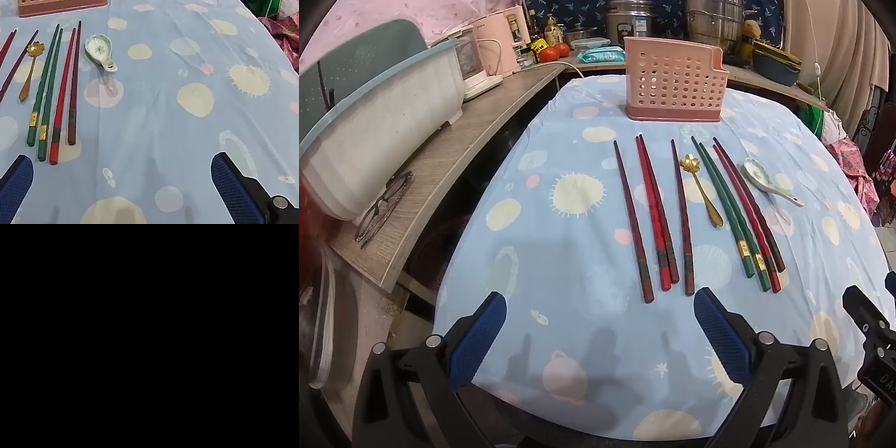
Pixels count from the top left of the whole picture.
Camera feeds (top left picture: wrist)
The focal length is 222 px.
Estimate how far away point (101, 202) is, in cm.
16.5
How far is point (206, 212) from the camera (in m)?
0.15
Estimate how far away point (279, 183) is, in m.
0.16
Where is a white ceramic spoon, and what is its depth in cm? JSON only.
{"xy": [102, 54], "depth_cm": 29.9}
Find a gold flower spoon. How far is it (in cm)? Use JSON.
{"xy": [29, 73], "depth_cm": 28.1}
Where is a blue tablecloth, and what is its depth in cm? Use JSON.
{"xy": [193, 127], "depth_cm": 21.6}
